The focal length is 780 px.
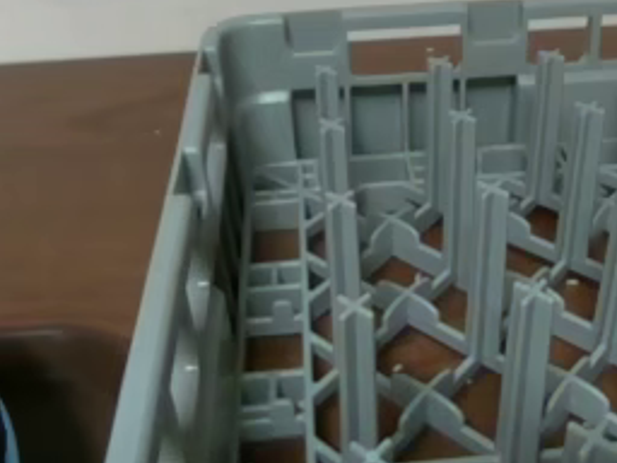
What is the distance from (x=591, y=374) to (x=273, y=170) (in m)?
0.199

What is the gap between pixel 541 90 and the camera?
0.390 meters

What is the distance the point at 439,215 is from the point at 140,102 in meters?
0.244

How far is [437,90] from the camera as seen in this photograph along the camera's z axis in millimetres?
399

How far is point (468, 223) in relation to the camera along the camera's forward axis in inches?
13.90

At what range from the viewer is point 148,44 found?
597 millimetres

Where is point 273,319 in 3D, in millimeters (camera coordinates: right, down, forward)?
(-14, 37, 345)

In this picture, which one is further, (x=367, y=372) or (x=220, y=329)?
(x=220, y=329)

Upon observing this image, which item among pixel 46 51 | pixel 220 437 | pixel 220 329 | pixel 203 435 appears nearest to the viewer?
pixel 203 435

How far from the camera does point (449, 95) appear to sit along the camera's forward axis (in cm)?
39.8

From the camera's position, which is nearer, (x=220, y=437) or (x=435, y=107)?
(x=220, y=437)

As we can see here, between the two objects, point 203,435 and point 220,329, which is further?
point 220,329

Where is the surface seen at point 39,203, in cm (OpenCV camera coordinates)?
(-15.0, -1.7, 45.3)

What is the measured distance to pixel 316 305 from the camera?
0.347 meters

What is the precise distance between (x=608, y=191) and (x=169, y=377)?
0.839 feet

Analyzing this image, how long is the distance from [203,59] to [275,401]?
0.519 feet

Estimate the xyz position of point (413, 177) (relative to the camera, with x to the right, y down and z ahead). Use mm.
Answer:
(58, -30, 424)

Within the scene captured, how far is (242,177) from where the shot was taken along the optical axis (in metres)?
0.407

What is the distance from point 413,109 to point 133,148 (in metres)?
0.182

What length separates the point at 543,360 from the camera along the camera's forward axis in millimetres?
257

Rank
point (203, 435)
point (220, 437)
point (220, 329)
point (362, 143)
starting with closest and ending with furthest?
point (203, 435) → point (220, 437) → point (220, 329) → point (362, 143)

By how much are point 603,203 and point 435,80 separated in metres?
0.104

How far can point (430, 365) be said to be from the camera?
1.054 feet
